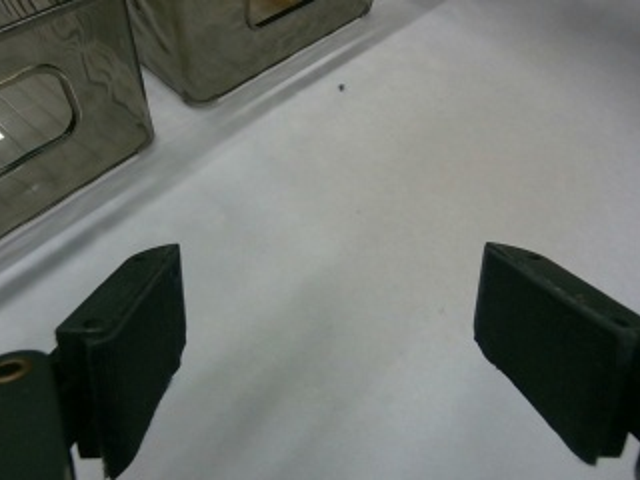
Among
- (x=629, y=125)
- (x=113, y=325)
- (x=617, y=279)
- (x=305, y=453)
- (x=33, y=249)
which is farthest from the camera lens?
(x=629, y=125)

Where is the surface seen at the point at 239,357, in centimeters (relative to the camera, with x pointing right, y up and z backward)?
(-3.0, -4.3, -15.7)

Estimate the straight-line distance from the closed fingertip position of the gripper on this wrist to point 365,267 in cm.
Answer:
7.3

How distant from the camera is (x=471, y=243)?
7.87 inches

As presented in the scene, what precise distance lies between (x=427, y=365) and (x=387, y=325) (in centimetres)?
2.1

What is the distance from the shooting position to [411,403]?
0.517 ft

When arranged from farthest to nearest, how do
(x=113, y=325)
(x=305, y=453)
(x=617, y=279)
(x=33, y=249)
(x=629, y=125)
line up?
(x=629, y=125), (x=617, y=279), (x=33, y=249), (x=305, y=453), (x=113, y=325)

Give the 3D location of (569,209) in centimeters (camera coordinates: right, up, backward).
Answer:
(12.2, 1.5, -22.0)

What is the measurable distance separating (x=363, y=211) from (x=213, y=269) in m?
0.073

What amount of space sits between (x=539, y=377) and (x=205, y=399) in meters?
0.107

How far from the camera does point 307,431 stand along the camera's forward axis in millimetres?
147

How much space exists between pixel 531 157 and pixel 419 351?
13.2cm

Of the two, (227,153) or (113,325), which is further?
(227,153)

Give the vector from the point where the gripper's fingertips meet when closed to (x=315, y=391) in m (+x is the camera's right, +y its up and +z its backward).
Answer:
(-0.005, -0.046, -0.041)

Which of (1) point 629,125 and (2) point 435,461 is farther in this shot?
(1) point 629,125

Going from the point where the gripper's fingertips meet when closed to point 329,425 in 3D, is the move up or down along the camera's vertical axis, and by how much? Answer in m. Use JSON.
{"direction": "down", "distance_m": 0.056}

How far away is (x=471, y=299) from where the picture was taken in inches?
7.26

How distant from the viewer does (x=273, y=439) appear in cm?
14.4

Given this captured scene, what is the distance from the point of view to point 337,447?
0.146 metres

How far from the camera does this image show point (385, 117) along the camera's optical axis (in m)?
0.237

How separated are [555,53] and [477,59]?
0.060 metres

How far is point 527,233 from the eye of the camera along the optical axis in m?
0.207

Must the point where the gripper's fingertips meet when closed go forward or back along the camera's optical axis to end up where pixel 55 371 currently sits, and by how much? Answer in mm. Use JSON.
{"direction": "back", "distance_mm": 50}

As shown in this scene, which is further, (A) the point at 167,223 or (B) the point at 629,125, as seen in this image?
(B) the point at 629,125

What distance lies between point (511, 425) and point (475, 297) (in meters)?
0.050

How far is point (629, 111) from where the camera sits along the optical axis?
10.63 inches

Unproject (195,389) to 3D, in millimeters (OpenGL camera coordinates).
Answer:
(-44, -52, -149)
